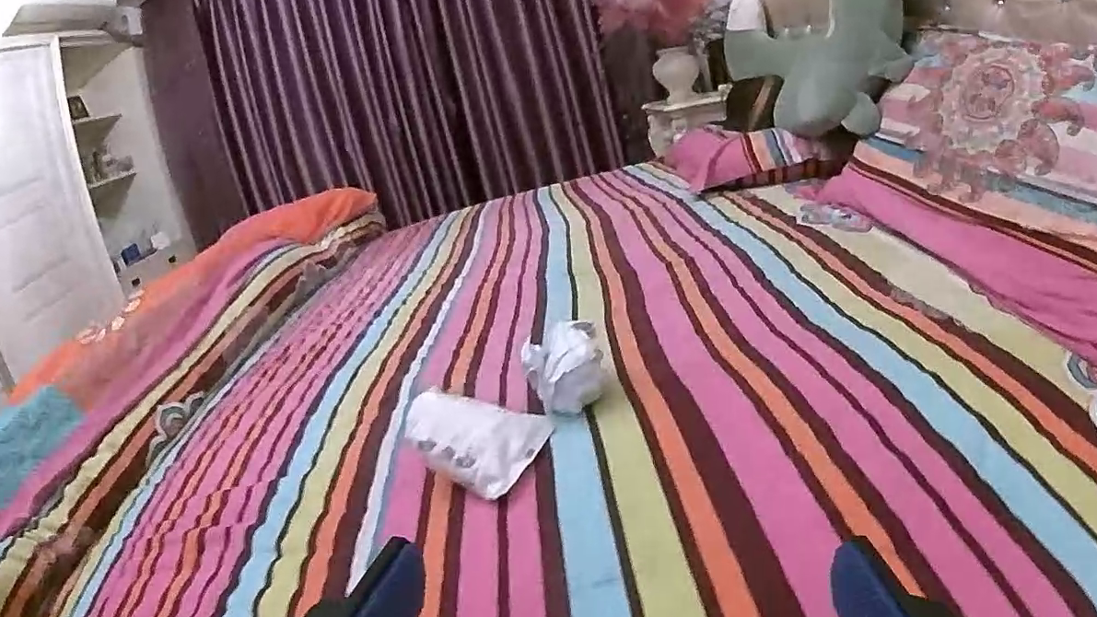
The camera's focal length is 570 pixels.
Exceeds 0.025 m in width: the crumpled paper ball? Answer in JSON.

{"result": true}

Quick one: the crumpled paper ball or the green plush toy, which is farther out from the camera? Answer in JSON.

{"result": "green plush toy"}

